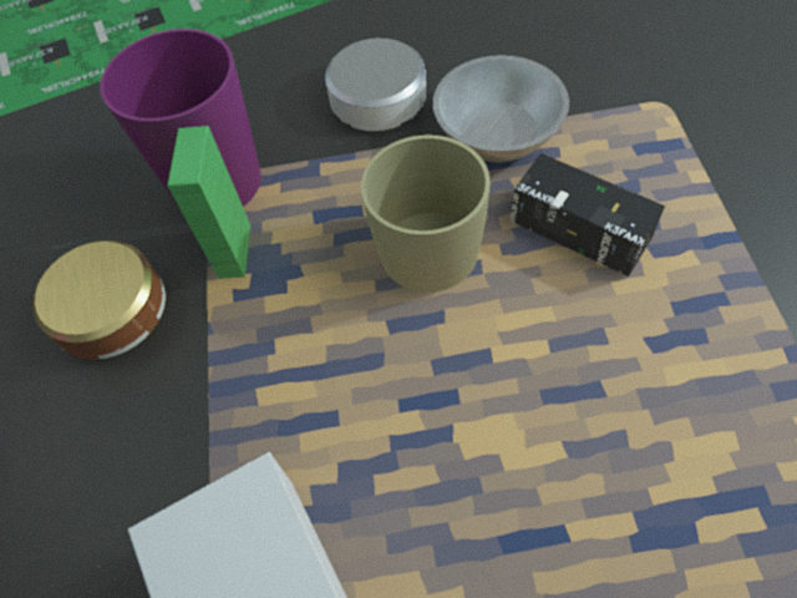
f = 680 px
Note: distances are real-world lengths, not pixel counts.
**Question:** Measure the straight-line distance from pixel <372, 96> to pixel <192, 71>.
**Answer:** 0.14 m.

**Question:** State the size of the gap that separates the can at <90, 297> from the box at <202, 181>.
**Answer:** 0.04 m.

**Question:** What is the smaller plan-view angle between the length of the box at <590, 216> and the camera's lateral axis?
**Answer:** 35 degrees.

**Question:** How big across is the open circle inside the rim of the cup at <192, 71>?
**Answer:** 0.09 m.

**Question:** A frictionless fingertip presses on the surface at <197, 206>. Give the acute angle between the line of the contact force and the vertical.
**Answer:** 90 degrees.

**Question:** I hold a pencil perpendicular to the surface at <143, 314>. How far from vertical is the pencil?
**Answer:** 89 degrees.

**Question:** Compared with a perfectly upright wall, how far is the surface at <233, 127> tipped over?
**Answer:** 5 degrees.

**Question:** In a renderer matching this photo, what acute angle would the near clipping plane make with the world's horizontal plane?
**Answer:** 32 degrees.

